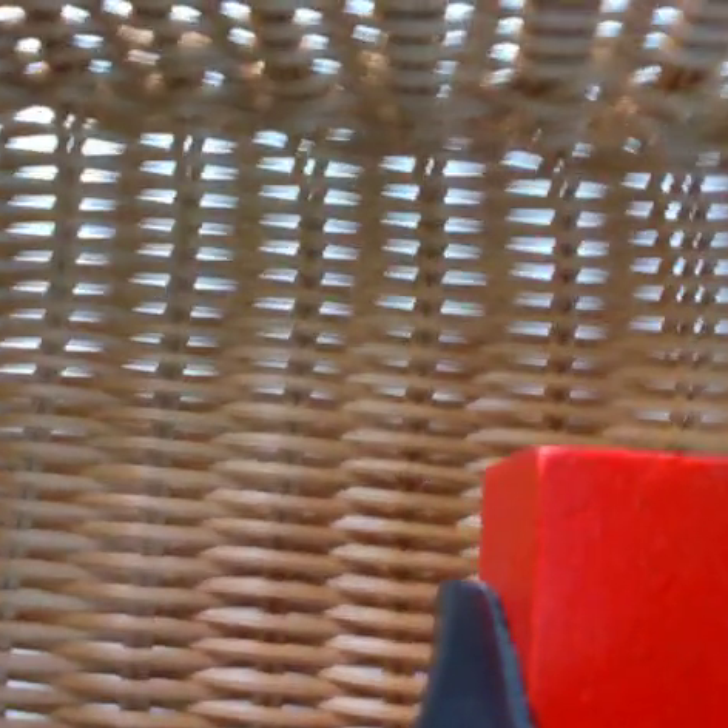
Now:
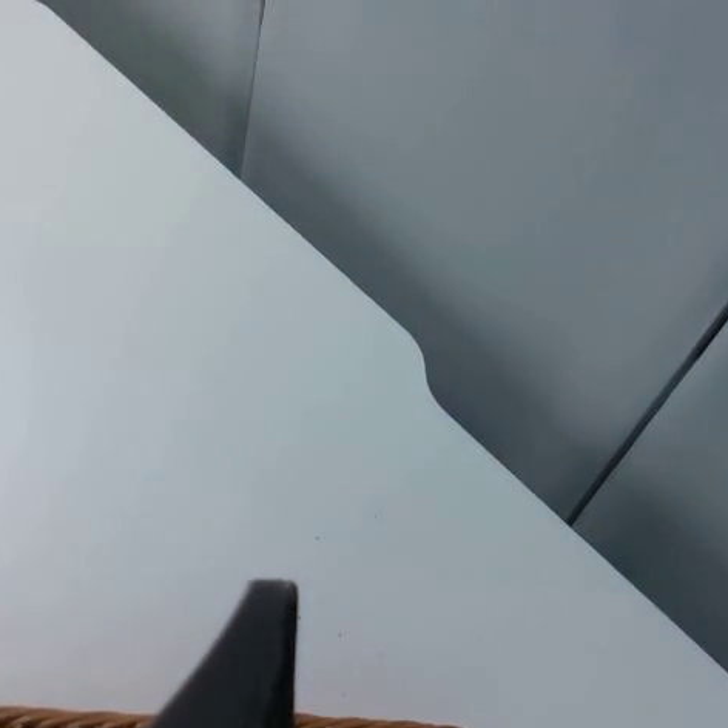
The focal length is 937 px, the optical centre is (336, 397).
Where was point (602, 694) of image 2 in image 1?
out of view
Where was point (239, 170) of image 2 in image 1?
out of view
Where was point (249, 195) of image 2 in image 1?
out of view
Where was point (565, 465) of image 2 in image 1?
out of view
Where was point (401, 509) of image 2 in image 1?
out of view
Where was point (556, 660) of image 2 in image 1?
out of view
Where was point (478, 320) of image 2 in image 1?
out of view
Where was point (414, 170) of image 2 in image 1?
out of view
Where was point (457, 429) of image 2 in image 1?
out of view
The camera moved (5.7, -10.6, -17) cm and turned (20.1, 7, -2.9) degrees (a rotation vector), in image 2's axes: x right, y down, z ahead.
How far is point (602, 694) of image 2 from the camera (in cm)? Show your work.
In image 1: out of view, so can't triangulate
Depth ~ 50.3 cm
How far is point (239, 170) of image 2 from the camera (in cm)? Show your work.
In image 1: out of view, so can't triangulate
Depth ~ 77.4 cm
